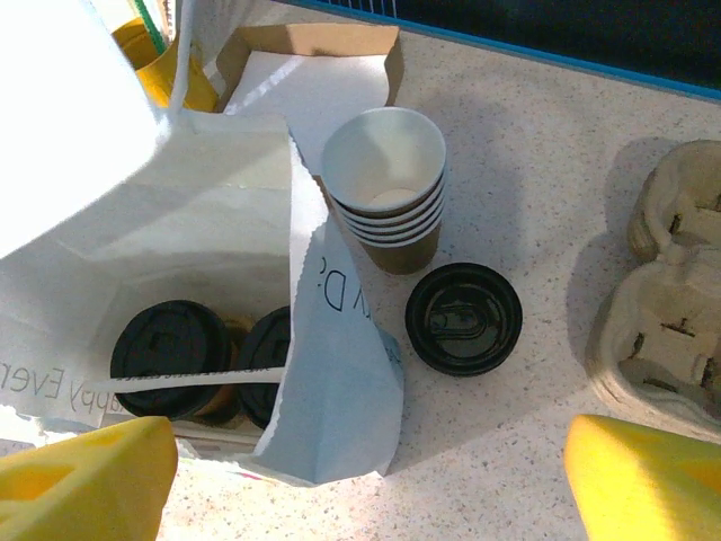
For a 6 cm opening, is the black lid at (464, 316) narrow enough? No
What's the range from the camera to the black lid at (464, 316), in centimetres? Close to 36.2 cm.
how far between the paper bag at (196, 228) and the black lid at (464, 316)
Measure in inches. Roughly 8.5 in.
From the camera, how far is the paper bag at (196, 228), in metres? Roughly 0.282 m from the viewpoint.
